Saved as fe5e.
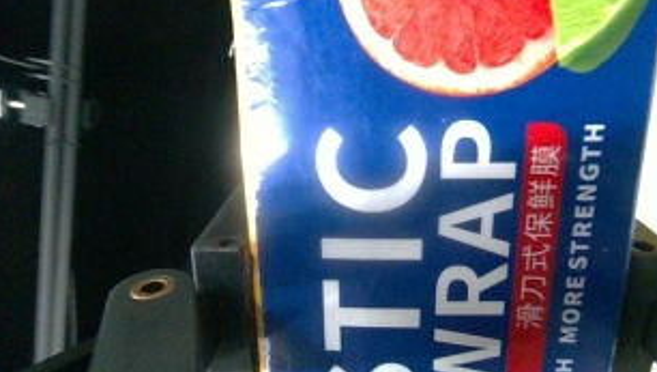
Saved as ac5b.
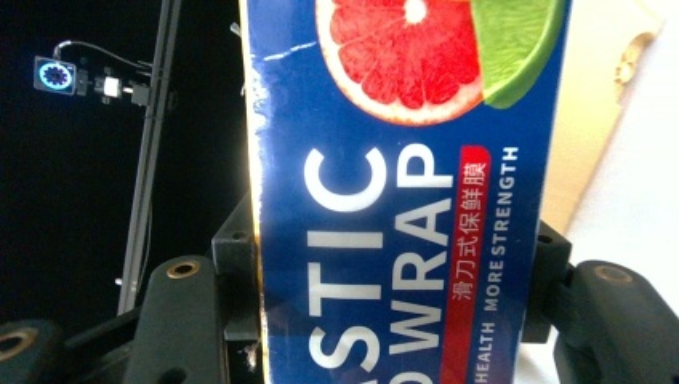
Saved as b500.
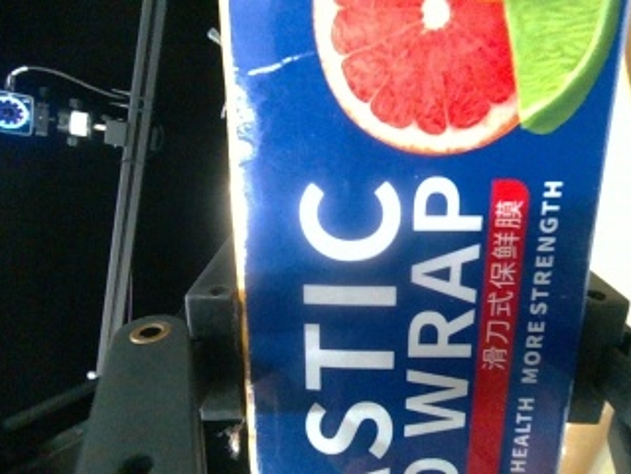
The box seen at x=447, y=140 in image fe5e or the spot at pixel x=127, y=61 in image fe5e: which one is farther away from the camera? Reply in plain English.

Between the box seen at x=447, y=140 in image fe5e and the spot at pixel x=127, y=61 in image fe5e, the object deeper in the scene is the spot at pixel x=127, y=61 in image fe5e.

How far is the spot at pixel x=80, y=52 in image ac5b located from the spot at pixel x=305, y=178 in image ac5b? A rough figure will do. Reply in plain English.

distance from the spot at pixel x=80, y=52 in image ac5b to the spot at pixel x=305, y=178 in image ac5b is roughly 979 mm

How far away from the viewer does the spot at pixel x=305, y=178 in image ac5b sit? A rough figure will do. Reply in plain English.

The camera's distance to the spot at pixel x=305, y=178 in image ac5b comes out to 66 mm.

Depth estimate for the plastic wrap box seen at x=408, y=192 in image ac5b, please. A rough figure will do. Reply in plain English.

Relative to the camera, the plastic wrap box seen at x=408, y=192 in image ac5b sits at a depth of 66 mm.

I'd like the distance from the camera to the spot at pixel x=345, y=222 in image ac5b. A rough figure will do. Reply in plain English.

The spot at pixel x=345, y=222 in image ac5b is at a depth of 68 mm.

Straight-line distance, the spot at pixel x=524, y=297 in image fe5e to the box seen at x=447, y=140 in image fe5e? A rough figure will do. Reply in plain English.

The distance from the spot at pixel x=524, y=297 in image fe5e to the box seen at x=447, y=140 in image fe5e is 27 mm.

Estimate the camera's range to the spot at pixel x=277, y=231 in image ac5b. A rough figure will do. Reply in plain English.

The distance between the lens and the spot at pixel x=277, y=231 in image ac5b is 69 mm.

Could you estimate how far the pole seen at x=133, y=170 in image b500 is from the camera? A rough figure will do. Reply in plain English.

The pole seen at x=133, y=170 in image b500 lies at roughly 825 mm from the camera.

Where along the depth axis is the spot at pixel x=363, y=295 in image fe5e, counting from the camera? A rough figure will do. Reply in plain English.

The spot at pixel x=363, y=295 in image fe5e lies at roughly 71 mm from the camera.

